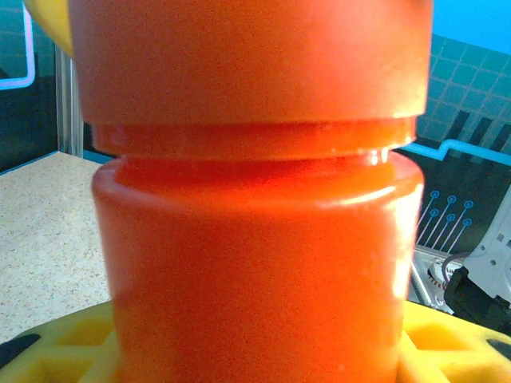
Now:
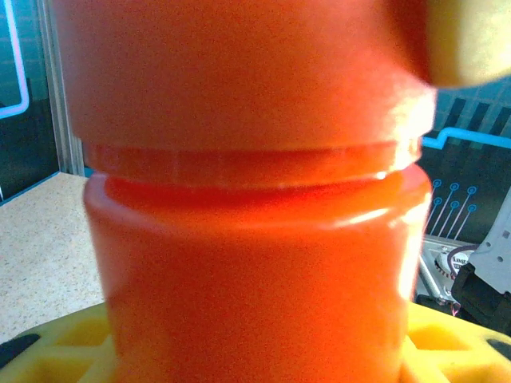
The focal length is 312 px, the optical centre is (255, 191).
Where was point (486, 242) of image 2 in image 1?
[481, 246]
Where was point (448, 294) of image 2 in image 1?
[439, 303]
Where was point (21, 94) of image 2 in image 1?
[28, 68]
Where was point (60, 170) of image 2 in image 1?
[58, 149]
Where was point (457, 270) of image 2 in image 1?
[450, 277]
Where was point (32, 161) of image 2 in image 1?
[31, 137]
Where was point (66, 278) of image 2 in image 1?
[55, 253]
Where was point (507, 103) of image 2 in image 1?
[509, 119]
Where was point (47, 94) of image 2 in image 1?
[54, 71]
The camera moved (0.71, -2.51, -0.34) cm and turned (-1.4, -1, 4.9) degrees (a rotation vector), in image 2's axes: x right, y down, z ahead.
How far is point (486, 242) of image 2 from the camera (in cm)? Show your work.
In image 1: (481, 246)
Lens distortion: small
Without the rotation = (481, 246) rotated by (1.4, 1, -4.9) degrees = (492, 219)
Shift in y = 219 - 242 = -23 px
Pixels from centre = 219 - 191 = 28 px
Depth = (focal length * move down - pixels from centre * move ahead) / shift = (312 * (-2.51) - 28 * (-0.34)) / (-23) = (-783.12 - (-9.52)) / (-23) = -773.6 / (-23) = 33.6 cm
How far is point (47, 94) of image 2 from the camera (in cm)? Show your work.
In image 1: (54, 71)
Lens distortion: small
Without the rotation = (54, 71) rotated by (1.4, 1, -4.9) degrees = (50, 81)
Shift in y = 81 - 94 = -13 px
Pixels from centre = 81 - 191 = -110 px
Depth = (focal length * move down - pixels from centre * move ahead) / shift = (312 * (-2.51) - (-110) * (-0.34)) / (-13) = (-783.12 - 37.4) / (-13) = -820.52 / (-13) = 63.1 cm
